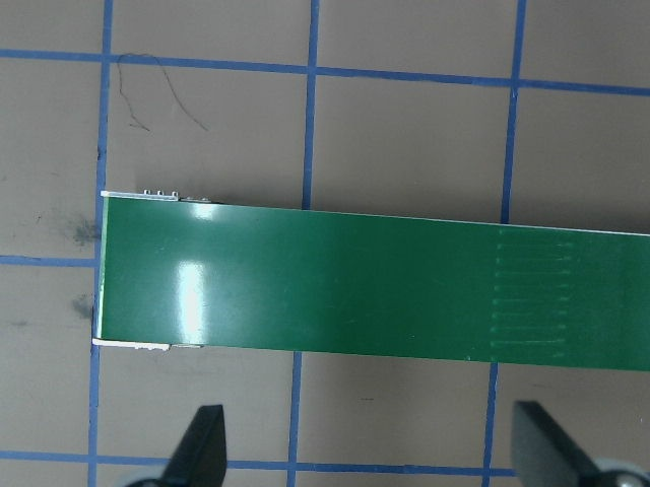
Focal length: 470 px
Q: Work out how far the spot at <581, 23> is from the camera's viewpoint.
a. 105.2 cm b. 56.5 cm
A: b
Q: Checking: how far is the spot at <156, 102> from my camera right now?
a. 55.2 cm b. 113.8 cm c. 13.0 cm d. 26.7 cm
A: a
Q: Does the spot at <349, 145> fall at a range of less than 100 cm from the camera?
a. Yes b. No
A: a
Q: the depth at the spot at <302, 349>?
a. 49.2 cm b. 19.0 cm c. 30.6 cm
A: a
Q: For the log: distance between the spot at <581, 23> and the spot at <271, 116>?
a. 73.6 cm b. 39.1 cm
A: b
